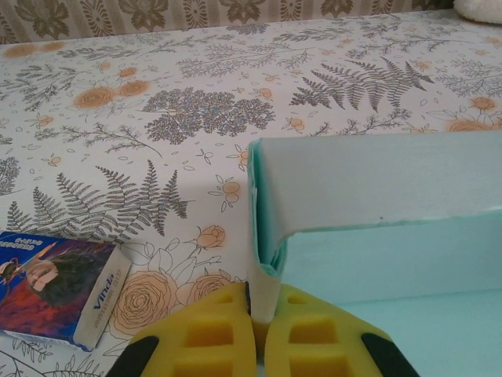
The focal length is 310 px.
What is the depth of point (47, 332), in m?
0.14
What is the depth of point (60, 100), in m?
0.32
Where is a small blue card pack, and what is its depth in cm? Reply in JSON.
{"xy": [55, 287], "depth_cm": 15.6}
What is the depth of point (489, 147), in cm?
7.7
